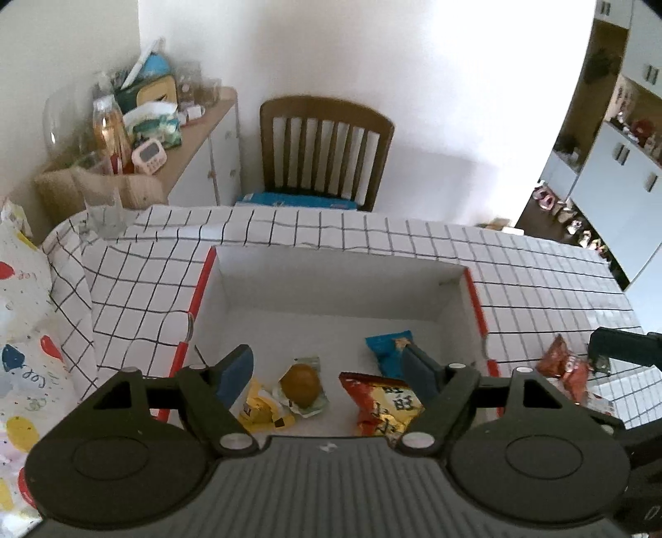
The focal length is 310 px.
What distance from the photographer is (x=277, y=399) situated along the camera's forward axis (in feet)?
0.943

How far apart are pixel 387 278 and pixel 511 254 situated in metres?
0.322

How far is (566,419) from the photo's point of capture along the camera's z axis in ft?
0.175

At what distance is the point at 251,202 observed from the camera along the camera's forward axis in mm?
998

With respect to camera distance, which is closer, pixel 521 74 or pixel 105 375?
pixel 105 375

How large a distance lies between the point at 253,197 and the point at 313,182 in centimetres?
22.6

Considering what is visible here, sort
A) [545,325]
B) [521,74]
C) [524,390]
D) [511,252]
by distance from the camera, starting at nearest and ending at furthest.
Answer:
[524,390], [545,325], [511,252], [521,74]

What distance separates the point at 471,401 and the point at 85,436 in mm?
101

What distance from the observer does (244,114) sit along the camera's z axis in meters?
0.931

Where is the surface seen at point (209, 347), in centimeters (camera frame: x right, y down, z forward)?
(-11.9, 7.2, 29.0)

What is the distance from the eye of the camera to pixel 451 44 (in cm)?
73.2

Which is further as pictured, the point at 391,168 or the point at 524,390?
the point at 391,168

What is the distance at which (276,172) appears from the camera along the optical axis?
1.079 m

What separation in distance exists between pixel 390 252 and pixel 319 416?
26.5 cm

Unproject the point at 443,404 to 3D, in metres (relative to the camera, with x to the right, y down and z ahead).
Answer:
(0.030, 0.034, 0.072)

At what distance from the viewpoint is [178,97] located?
2.441 ft

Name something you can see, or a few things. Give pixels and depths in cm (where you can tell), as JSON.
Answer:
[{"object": "wrapped brown bun", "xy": [301, 385], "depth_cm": 28.6}, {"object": "patterned bag", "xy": [21, 331]}, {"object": "wooden chair", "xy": [325, 149], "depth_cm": 100.8}, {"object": "cluttered sideboard", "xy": [137, 137], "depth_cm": 52.9}, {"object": "blue packet", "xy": [387, 350], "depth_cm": 31.7}, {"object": "yellow packet", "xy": [259, 410], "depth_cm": 26.2}]

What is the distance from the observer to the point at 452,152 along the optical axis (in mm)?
1041
